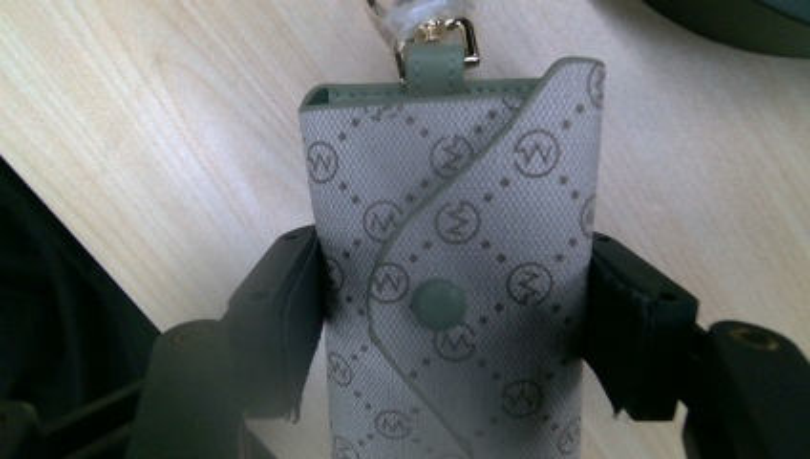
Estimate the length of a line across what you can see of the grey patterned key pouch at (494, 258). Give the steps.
True size ≈ 5.1 cm
Edges: (325, 258), (589, 258)
Apparent size = 589 − 325 = 264 px
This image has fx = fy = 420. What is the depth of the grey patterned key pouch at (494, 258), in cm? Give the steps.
Distance = focal length × true size / apparent size = 420 × 5.1 / 264 = 8.1 cm
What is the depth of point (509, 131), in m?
0.07
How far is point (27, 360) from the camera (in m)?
0.21
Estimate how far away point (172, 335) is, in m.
0.07
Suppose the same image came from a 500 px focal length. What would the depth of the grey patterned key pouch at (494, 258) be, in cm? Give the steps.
Distance = focal length × true size / apparent size = 500 × 5.1 / 264 = 9.7 cm
